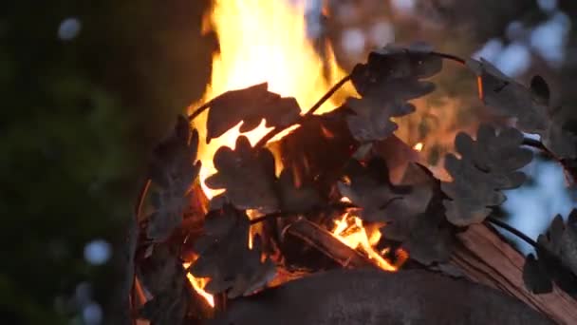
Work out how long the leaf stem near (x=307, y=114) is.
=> about 0.12 m
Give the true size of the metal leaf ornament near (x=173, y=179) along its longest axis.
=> about 0.12 m
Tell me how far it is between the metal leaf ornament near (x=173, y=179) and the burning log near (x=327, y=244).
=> about 0.17 m
